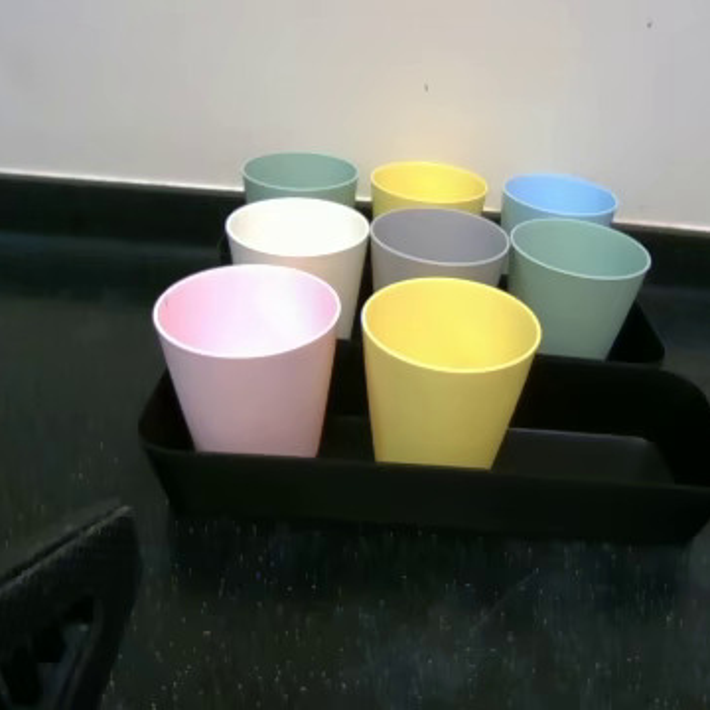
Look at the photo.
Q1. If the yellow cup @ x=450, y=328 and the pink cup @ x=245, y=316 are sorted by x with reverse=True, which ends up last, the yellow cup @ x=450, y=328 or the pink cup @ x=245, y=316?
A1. the pink cup

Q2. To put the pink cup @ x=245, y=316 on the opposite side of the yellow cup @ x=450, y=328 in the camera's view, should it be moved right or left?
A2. right

